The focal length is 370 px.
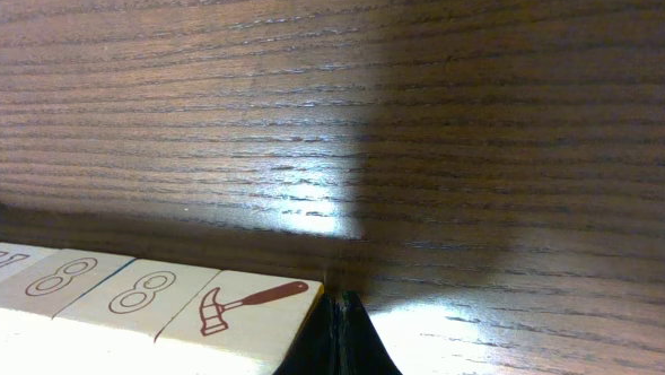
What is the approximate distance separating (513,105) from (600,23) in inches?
0.75

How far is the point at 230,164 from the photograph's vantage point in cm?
9.4

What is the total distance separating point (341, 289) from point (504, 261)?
4.1 centimetres

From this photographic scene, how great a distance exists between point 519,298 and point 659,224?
0.03 m

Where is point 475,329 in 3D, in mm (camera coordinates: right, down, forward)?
(35, 35, 90)

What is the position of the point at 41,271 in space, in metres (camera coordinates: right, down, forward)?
(-0.085, 0.024, 0.105)

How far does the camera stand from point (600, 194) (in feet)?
0.24

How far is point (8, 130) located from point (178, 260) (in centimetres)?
6.6

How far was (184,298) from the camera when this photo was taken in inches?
3.57

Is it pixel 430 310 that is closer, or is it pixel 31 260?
pixel 430 310

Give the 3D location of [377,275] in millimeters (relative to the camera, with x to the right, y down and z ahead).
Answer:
(11, 22, 93)

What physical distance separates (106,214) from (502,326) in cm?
11.5

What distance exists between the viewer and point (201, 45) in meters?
0.09

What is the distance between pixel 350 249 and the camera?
93 millimetres

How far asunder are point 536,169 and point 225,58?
73 millimetres

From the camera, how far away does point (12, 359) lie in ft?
0.31

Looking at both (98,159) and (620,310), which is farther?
(98,159)

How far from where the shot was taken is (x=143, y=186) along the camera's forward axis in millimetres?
103

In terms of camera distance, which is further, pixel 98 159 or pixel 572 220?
pixel 98 159

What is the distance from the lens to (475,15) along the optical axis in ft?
0.23

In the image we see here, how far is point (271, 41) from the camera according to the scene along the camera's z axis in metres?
0.08
